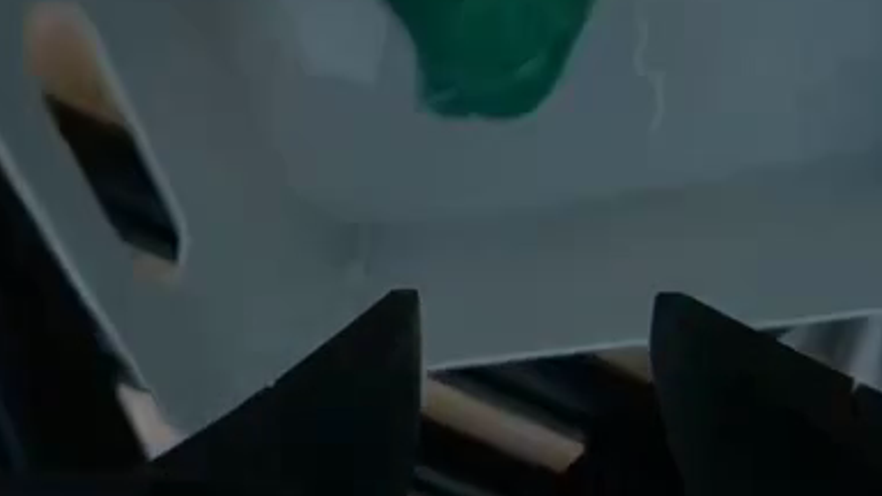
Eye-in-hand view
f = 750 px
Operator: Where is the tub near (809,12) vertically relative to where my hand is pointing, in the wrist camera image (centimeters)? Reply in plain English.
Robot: Seen from the wrist camera, the tub near (809,12) sits off the gripper axis vertically, at 3.6 cm up.
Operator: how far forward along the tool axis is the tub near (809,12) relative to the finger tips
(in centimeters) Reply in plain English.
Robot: The forward distance from the fingertips along the tool axis to the tub near (809,12) is 9.6 cm.
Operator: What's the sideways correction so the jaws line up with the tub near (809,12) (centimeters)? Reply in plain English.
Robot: The sideways correction needed to align the end effector with the tub near (809,12) is 7.6 cm right.
